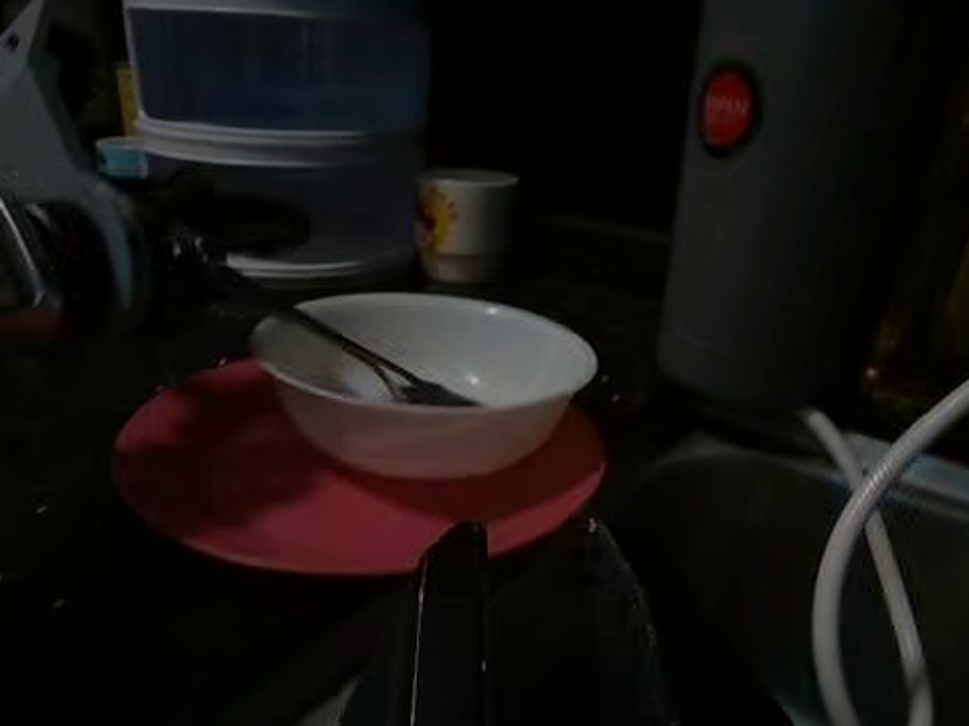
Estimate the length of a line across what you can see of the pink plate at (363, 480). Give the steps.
Physical size: about 20.0 cm
Opposite edges: (116, 445), (576, 511)
Size in pixels = sqrt((576 - 116)^2 + (511 - 445)^2) = 465 px
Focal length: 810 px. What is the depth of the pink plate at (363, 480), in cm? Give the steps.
Depth = focal length * physical size / size in pixels = 810 * 20.0 / 465 = 34.8 cm
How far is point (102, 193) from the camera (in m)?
0.29
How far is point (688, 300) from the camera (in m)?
0.47
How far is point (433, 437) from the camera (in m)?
0.33
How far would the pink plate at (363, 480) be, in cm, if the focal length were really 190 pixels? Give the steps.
Depth = focal length * physical size / size in pixels = 190 * 20.0 / 465 = 8.2 cm
